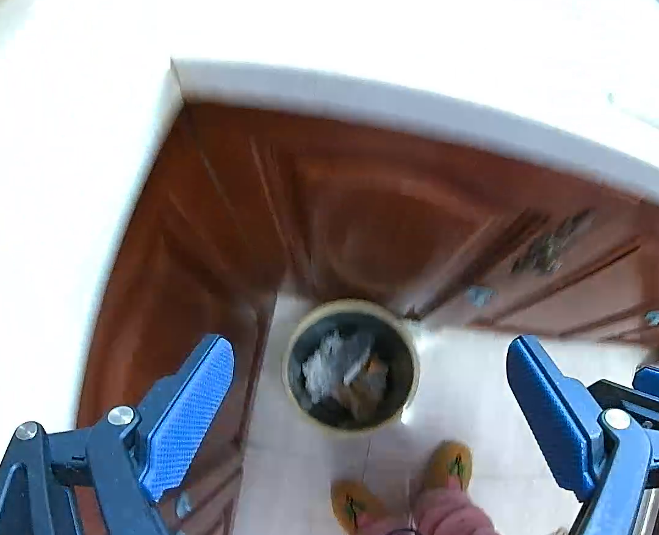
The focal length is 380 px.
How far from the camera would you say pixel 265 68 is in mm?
193

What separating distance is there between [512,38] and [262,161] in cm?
22.9

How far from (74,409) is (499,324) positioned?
2.564 ft

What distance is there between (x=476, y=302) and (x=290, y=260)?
294 millimetres

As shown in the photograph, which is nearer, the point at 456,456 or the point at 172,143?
the point at 172,143

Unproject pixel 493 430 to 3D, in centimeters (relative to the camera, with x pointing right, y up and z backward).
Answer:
(39.6, -41.7, -81.2)

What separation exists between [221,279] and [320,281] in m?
0.24

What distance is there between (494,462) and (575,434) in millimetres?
924

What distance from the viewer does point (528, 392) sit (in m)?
0.09

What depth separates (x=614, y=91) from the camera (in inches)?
7.02

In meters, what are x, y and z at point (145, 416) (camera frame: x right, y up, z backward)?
(-0.045, -0.037, -0.079)

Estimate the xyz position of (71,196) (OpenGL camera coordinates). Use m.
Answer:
(-0.132, 0.033, -0.156)

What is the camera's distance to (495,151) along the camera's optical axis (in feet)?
0.72

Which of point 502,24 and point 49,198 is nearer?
point 49,198

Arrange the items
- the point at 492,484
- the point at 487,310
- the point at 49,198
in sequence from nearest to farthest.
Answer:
1. the point at 49,198
2. the point at 487,310
3. the point at 492,484

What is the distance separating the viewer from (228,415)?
0.61 metres

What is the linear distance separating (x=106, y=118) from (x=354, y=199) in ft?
0.77

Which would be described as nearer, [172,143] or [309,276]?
[172,143]

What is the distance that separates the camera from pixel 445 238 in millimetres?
376

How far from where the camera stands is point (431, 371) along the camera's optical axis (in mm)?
855

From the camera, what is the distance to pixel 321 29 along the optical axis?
19.0 cm

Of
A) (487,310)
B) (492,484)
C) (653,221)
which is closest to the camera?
(653,221)

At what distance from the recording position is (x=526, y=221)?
0.964 ft
